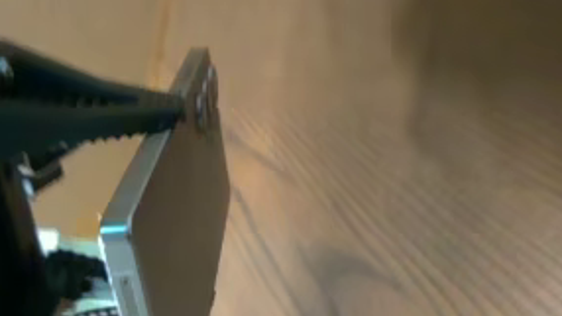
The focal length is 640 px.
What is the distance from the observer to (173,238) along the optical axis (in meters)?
0.192

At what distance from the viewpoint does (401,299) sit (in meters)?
0.331

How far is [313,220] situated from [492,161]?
0.164 metres

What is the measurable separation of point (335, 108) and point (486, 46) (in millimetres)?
133

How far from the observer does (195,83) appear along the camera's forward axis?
0.251m

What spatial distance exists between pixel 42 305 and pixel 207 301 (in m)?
0.072

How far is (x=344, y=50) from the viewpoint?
0.406 meters

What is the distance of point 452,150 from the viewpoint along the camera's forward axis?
1.008ft

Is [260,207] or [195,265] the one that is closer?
[195,265]

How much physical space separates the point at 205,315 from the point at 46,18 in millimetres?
631

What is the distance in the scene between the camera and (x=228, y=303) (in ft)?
1.799

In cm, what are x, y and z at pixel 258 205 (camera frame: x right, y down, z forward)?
(-1.8, 3.8, 50.7)

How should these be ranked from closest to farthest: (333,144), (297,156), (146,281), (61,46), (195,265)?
(146,281) < (195,265) < (333,144) < (297,156) < (61,46)

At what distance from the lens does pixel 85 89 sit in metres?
0.215

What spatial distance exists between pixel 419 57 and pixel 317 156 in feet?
0.372

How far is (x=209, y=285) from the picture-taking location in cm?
23.3

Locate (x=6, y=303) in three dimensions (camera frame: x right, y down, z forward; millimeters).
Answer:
(-106, 56, 238)

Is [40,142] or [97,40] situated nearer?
[40,142]

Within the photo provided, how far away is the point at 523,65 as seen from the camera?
0.892ft

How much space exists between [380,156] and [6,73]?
0.211 metres

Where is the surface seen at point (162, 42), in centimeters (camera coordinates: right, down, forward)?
(-15.0, -14.5, 81.1)

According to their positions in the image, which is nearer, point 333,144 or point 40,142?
point 40,142

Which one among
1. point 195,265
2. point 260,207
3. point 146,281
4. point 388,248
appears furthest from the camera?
point 260,207
